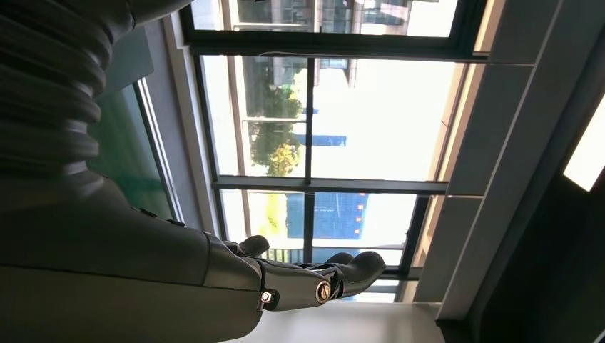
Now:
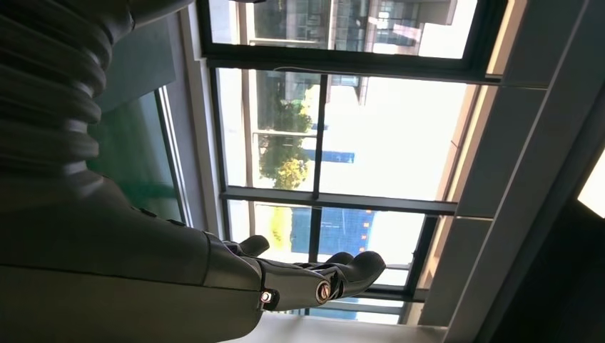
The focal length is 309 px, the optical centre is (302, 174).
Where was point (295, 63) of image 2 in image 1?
[282, 48]
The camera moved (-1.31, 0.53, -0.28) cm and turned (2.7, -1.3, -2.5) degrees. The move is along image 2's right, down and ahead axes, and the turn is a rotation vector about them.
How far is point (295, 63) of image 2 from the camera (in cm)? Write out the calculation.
Match in image 1: (282, 48)
Lens distortion: small
With the camera's turn undone = (282, 48) rotated by (-2.7, 1.3, 2.5) degrees = (294, 64)
Parallax in x = 294 - 295 = -1 px, too small to triangulate
Depth ≈ 287.6 cm
